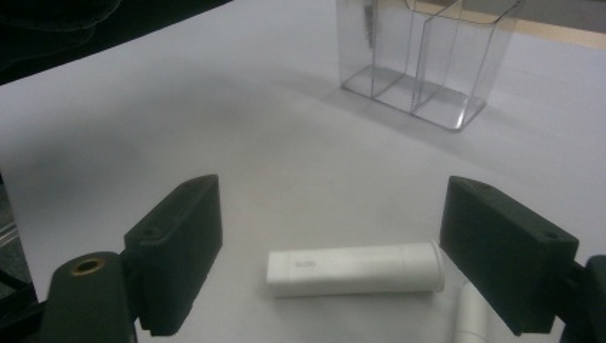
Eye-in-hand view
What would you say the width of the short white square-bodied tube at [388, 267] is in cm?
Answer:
2 cm
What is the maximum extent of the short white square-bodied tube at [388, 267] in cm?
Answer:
9 cm
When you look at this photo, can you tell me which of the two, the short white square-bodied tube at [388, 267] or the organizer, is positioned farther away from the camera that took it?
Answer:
the organizer
